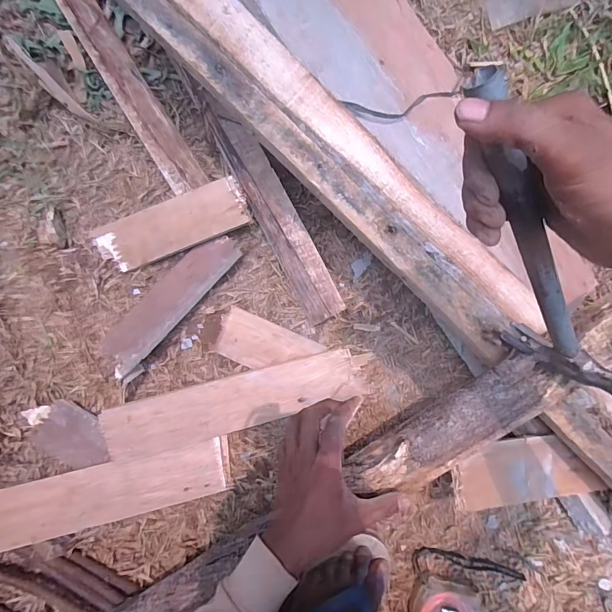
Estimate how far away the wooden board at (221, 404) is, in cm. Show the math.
Edges: (101, 429), (373, 357)
Actual size ≈ 38.7 cm
Size in the image = √((373 − 101)² + (429 − 357)²) = 281 px
Focal length ≈ 380 px
Distance from the camera = focal length × actual size ÷ size in the image = 380 × 38.7 ÷ 281 = 52.3 cm
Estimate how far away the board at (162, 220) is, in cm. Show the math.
Edges: (101, 256), (244, 198)
Actual size ≈ 22.7 cm
Size in the image = √((244 − 101)² + (256 − 198)²) = 154 px
Distance from the camera = focal length × actual size ÷ size in the image = 380 × 22.7 ÷ 154 = 56.0 cm
